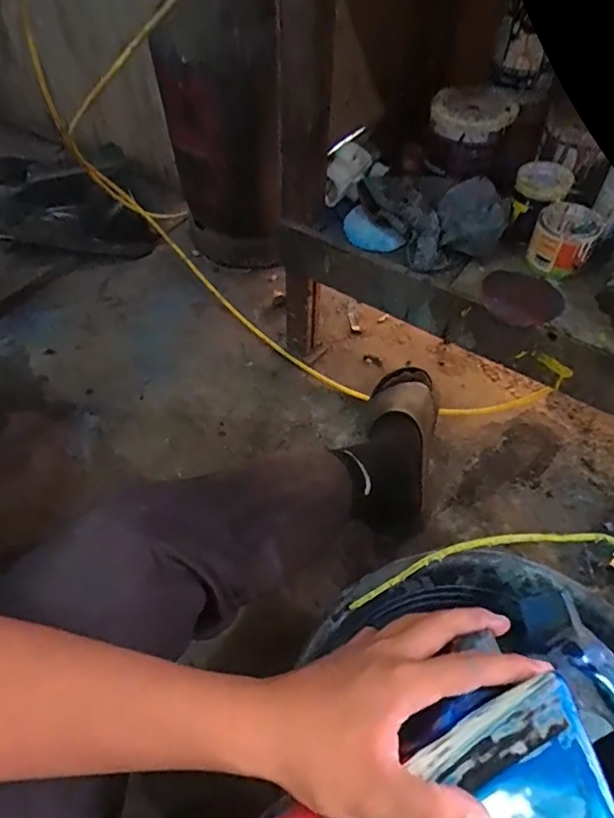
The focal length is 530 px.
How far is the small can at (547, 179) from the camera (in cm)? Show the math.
Edge pixels: (515, 182), (573, 182)
True size ≈ 7.3 cm
Size in the image = 573 - 515 = 58 px
Depth = focal length × true size / size in the image = 530 × 7.3 / 58 = 66.7 cm
